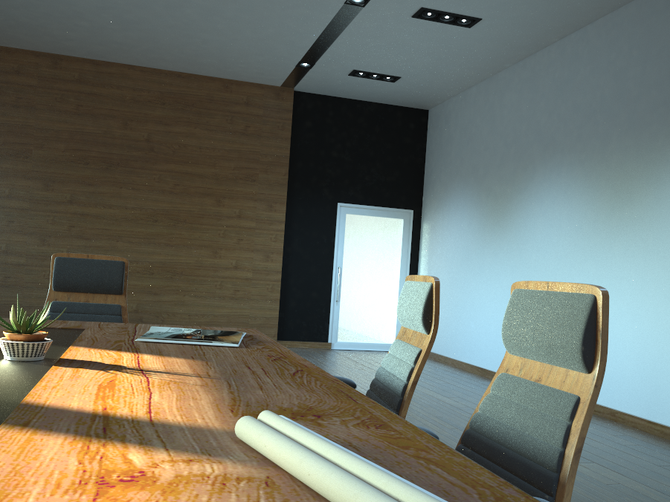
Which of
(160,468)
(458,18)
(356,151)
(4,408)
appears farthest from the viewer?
(356,151)

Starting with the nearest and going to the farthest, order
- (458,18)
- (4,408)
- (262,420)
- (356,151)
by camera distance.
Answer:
(262,420), (4,408), (458,18), (356,151)

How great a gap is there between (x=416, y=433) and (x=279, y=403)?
353 mm

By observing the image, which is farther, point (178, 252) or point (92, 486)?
point (178, 252)

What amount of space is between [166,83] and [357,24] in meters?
3.23

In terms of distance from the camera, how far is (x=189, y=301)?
29.6 feet

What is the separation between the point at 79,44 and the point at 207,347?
6.93m

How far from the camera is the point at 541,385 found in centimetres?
165

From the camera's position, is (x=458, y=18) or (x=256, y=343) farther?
(x=458, y=18)

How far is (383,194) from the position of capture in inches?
391

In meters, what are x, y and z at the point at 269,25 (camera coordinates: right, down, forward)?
(-0.70, -2.41, 7.12)

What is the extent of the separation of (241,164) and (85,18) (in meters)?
2.77

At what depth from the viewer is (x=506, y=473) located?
1.60m

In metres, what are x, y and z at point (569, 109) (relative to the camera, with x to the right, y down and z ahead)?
(2.37, -1.43, 6.71)

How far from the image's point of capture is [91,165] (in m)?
8.69

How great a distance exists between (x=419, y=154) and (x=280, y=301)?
309 cm

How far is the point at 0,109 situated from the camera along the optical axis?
8396 millimetres

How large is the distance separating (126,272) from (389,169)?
679cm

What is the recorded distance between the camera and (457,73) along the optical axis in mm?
8318

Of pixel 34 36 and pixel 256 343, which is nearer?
pixel 256 343

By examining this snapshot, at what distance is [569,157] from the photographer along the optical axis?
21.8 feet

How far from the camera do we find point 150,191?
8.89 m

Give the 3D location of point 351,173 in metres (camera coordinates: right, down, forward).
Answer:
(0.24, -1.15, 9.79)
